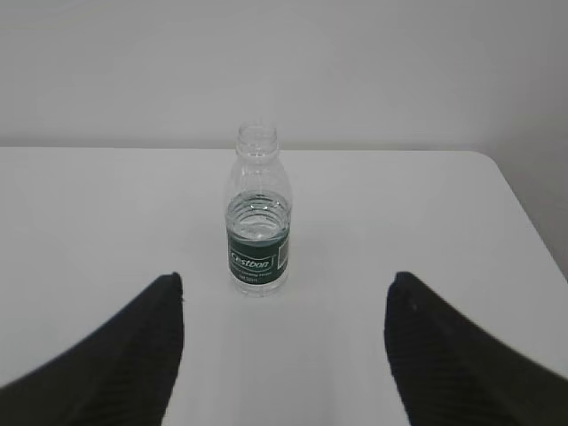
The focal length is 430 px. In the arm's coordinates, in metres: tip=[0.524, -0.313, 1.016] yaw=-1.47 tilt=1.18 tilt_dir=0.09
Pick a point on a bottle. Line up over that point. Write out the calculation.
Bottle: pixel (258, 223)
Spot straight below the gripper: below the image
Error right in the image ≈ -0.011 m
Error up in the image ≈ 0.173 m
Image right, in the arm's axes = (cos(yaw), sin(yaw)) = (cos(-1.47), sin(-1.47)) = (0.101, -0.995)
Image up, in the arm's axes = (-sin(yaw), cos(yaw)) = (0.995, 0.101)
Move = error right * image right + error up * image up = -0.011 * (0.101, -0.995) + 0.173 * (0.995, 0.101) = (0.171, 0.028) m
Target = tip + move = (0.524, -0.313) + (0.171, 0.028) = (0.695, -0.285) m
Length of the move = sqrt(0.171^2 + 0.028^2) = 0.173 m
Lined up to begin with (within 0.02 m)? 0.173 >= 0.02, so no
